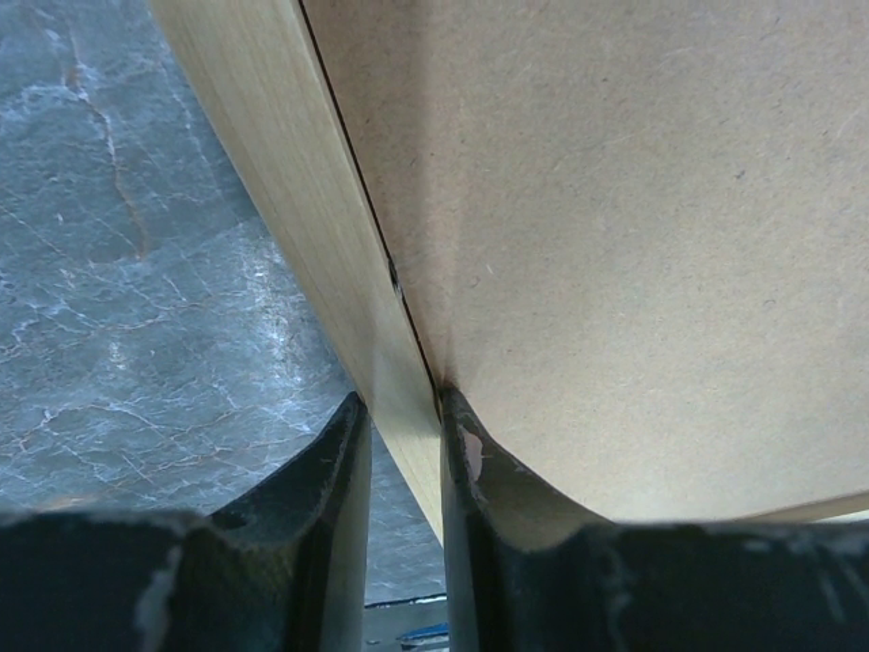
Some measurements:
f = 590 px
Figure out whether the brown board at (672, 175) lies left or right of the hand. right
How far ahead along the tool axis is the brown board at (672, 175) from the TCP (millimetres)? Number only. 10
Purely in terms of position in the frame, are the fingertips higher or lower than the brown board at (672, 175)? lower
